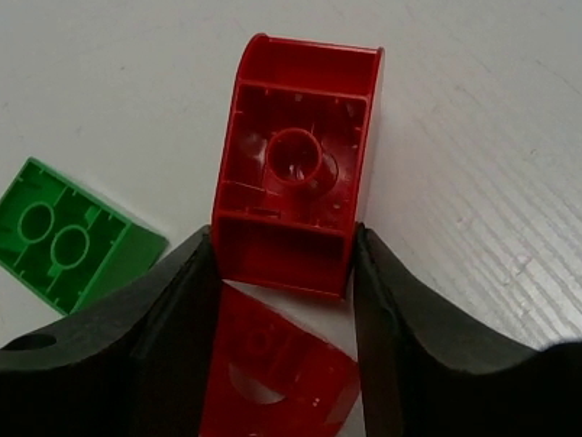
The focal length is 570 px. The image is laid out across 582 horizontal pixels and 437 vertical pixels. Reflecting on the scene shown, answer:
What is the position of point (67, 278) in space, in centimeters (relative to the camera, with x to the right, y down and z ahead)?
(-6.3, 1.7, 16.3)

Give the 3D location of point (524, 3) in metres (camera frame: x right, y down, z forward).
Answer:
(0.070, -0.064, 0.163)

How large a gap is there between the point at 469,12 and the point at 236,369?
0.124m

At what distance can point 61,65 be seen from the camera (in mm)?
216

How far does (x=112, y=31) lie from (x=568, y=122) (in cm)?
16.3

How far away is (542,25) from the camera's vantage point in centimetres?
15.9

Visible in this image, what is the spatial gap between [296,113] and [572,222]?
0.076 m

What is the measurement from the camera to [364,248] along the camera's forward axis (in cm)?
12.7

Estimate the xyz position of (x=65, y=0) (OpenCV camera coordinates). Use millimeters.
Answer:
(-91, -88, 225)

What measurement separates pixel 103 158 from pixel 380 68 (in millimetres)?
109

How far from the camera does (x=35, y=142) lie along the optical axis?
208 millimetres

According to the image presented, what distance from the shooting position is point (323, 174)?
0.427 ft

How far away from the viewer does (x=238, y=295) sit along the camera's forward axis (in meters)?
0.150

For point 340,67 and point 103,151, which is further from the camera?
point 103,151

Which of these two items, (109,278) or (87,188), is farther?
(87,188)

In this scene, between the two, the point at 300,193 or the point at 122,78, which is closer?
the point at 300,193

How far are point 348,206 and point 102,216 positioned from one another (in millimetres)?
74

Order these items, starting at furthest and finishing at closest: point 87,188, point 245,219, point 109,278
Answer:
1. point 87,188
2. point 109,278
3. point 245,219

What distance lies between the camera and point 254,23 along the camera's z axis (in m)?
0.192

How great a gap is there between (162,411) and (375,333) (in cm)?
3.5

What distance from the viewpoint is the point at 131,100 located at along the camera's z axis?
20.0 centimetres

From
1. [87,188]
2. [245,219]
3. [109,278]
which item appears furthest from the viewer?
[87,188]

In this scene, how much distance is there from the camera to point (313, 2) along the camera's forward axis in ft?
0.613
